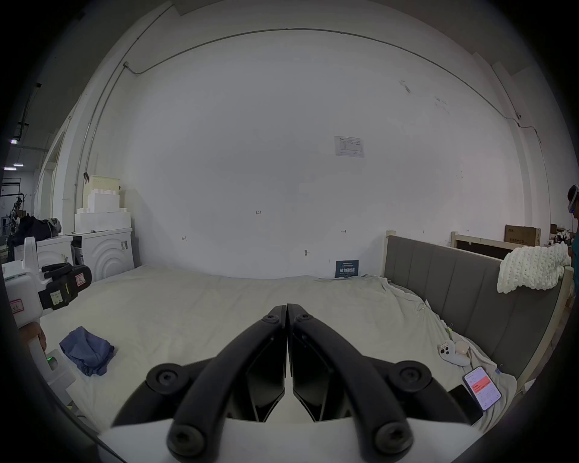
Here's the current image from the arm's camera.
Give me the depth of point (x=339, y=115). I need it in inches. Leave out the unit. 43.9
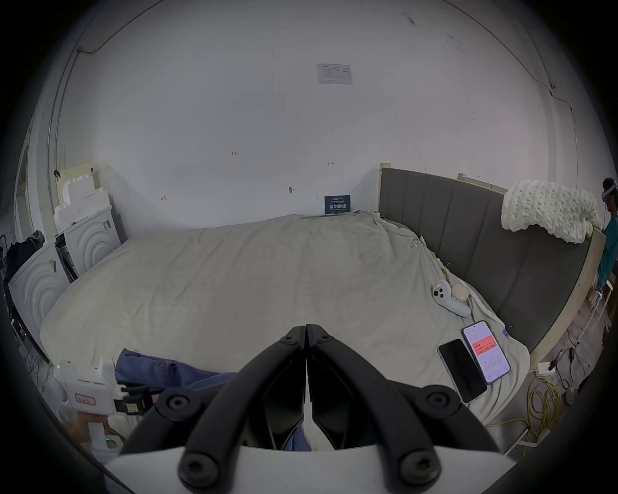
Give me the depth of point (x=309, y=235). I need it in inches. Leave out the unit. 33.5
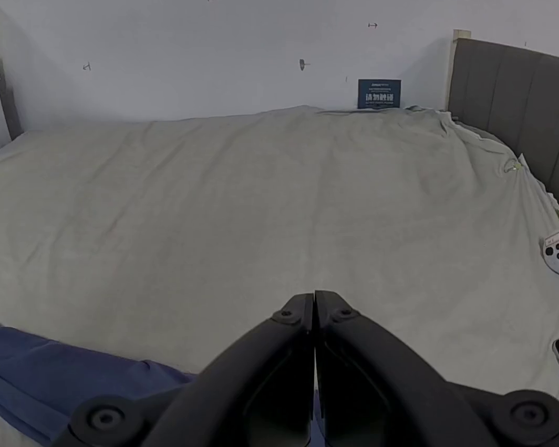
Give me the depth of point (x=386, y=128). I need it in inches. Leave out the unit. 32.7
